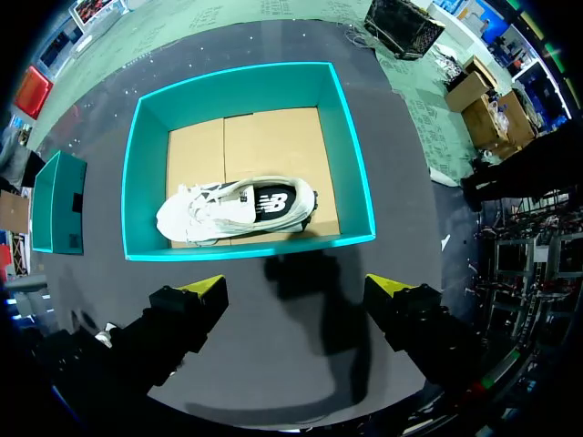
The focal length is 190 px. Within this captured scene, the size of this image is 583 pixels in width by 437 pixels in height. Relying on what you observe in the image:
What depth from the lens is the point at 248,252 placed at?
216mm

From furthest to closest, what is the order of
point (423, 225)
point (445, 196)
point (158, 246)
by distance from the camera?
point (445, 196), point (423, 225), point (158, 246)

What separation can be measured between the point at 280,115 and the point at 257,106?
55 millimetres

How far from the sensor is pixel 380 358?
33.7 centimetres

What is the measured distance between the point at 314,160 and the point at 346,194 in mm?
113

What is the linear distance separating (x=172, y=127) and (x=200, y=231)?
0.276 m

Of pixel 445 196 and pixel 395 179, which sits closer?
pixel 395 179

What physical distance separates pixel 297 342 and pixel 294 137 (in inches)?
16.91

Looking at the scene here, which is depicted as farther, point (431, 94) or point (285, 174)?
point (431, 94)

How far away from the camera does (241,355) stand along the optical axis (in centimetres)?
32.0

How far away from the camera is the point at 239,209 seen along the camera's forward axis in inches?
10.59

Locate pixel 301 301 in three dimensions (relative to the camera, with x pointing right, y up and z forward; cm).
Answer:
(1.1, -18.0, 34.7)

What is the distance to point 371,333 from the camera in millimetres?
346

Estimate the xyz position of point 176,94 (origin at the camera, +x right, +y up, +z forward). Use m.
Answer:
(-0.222, 0.214, 0.261)

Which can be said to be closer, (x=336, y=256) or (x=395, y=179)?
(x=336, y=256)

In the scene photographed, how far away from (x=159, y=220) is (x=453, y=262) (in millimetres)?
1859

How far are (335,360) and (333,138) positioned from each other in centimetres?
47.1

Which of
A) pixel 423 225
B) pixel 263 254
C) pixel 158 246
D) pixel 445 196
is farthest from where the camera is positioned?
pixel 445 196

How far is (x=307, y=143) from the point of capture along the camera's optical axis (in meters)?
0.382

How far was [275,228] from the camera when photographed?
11.52 inches

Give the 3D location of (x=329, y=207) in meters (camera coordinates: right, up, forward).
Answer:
(0.065, 0.005, 0.370)

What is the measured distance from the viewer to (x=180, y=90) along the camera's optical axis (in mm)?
257

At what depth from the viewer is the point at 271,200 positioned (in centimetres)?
31.8
